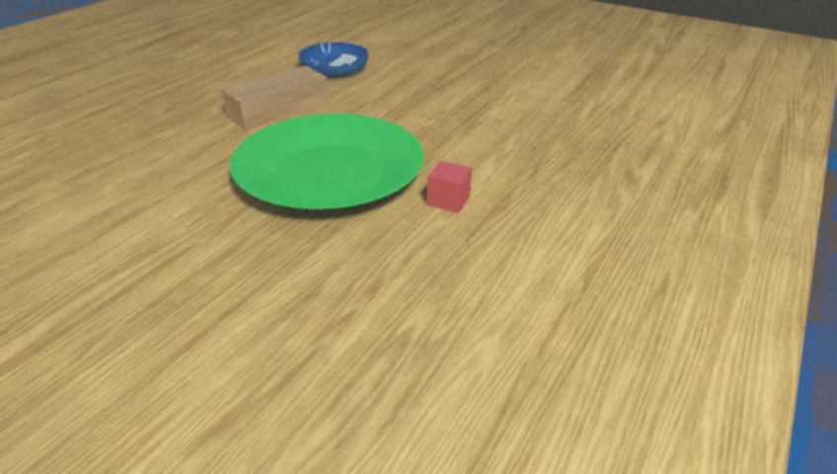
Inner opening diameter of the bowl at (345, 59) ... 82 millimeters
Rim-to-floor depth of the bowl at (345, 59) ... 16 millimeters
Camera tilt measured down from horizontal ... 37 deg
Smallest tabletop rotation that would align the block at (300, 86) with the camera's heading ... 49 deg
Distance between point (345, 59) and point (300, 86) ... 146 millimeters
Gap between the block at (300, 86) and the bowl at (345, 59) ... 27 millimeters
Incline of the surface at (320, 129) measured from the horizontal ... 26 deg
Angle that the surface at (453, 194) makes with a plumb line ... 0 deg
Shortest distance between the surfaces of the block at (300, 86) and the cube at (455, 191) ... 208 millimeters
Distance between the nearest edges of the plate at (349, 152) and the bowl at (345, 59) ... 122 millimeters
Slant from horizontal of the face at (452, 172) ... 0 deg
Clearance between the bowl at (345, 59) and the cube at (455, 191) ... 254 millimeters
